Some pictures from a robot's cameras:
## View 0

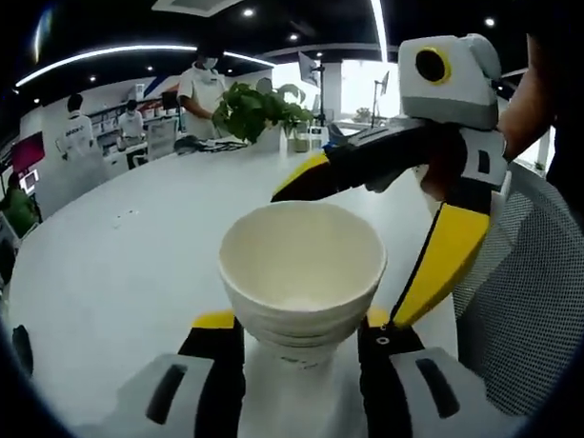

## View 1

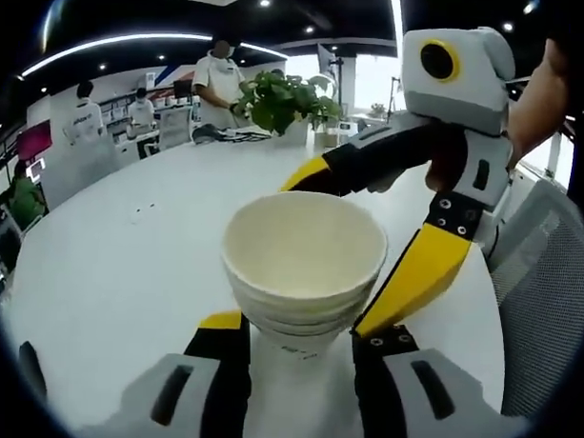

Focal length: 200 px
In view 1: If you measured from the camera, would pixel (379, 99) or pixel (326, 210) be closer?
pixel (326, 210)

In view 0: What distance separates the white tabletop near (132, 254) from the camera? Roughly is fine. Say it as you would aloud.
twenty-four centimetres

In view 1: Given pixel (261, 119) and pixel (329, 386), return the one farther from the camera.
pixel (261, 119)

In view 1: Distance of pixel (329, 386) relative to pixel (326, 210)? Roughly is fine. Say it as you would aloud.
thirteen centimetres

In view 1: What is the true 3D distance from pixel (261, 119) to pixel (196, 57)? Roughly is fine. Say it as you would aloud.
five hundred ninety-one centimetres

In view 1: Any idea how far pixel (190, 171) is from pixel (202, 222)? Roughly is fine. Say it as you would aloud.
thirty centimetres

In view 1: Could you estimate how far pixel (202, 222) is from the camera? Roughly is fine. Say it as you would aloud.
twenty-nine centimetres

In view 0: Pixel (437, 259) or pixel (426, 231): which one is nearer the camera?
pixel (437, 259)

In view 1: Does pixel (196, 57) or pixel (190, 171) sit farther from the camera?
pixel (196, 57)

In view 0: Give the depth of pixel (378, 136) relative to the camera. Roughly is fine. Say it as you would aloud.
thirteen centimetres

